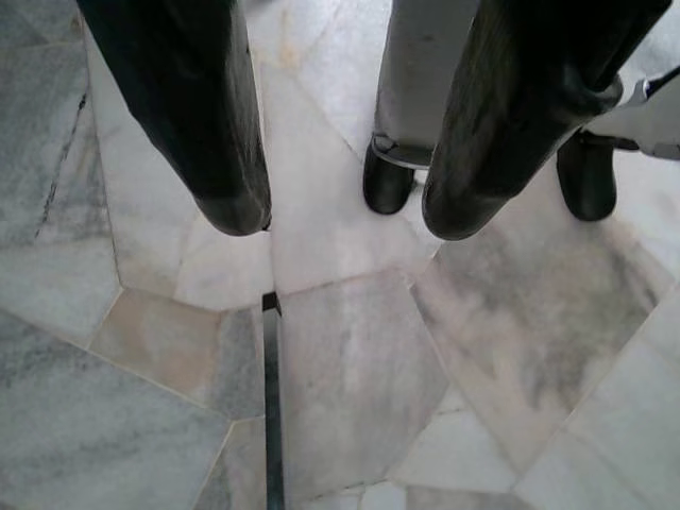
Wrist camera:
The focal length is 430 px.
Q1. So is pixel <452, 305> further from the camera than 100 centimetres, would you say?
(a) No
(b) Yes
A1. a

